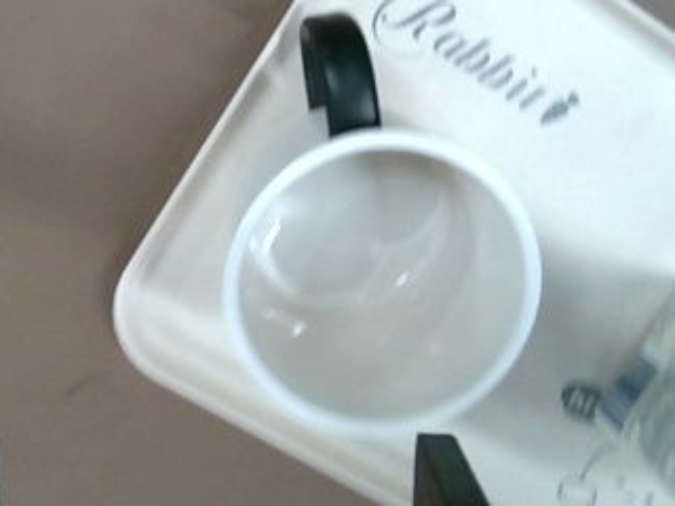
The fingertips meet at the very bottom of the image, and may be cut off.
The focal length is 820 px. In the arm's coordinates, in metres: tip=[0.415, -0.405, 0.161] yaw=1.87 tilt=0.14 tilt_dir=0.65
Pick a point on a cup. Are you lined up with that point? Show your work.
Cup: pixel (384, 279)
Spot straight below the gripper: (208, 246)
Offset right in the picture ≈ 0.070 m
Offset up in the picture ≈ -0.016 m
Picture right, in the arm's axes = (cos(yaw), sin(yaw)) = (cos(1.87), sin(1.87)) = (-0.295, 0.956)
Picture up, in the arm's axes = (-sin(yaw), cos(yaw)) = (-0.956, -0.295)
Move = offset right * picture right + offset up * picture up = 0.070 * (-0.295, 0.956) + (-0.016) * (-0.956, -0.295) = (-0.005, 0.072) m
Goal = tip + move = (0.415, -0.405) + (-0.005, 0.072) = (0.410, -0.333) m
Length of the move = sqrt((-0.005)^2 + 0.072^2) = 0.072 m
Lined up (within 0.02 m)? 0.072 >= 0.02, so no
